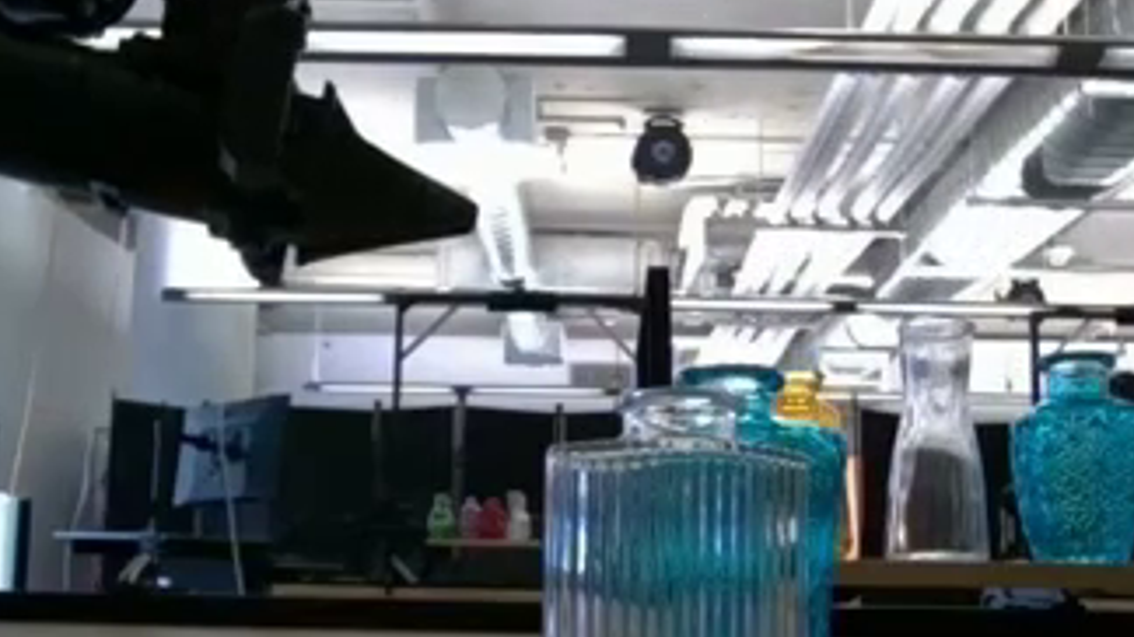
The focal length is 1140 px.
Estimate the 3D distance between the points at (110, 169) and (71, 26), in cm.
7.0
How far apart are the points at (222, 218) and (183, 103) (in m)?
0.044
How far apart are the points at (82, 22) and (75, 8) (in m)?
0.021
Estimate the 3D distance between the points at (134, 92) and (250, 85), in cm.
8.2
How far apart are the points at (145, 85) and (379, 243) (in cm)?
10.5
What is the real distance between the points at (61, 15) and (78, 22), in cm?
0.9
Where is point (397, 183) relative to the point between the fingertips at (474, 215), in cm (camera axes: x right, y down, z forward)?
-2.9, -0.8, -2.1
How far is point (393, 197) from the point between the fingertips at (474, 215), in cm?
3.7
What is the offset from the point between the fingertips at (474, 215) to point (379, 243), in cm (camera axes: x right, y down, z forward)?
-3.9, 1.2, -0.3
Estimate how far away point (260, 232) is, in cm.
47.7
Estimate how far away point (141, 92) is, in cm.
42.7
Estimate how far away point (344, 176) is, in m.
0.457
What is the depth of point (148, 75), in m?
0.432
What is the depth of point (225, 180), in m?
0.383
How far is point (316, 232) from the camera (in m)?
0.447
